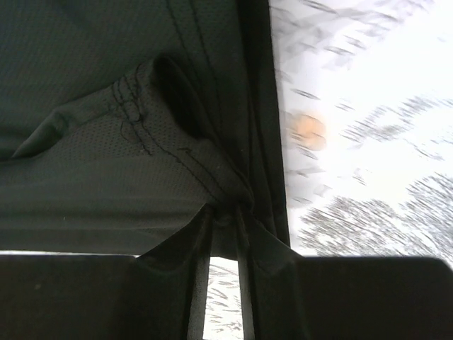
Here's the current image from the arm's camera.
- the black cloth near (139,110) depth along approach from the jaw tips: 15 mm
- left/right shift for the black cloth: 36 mm left
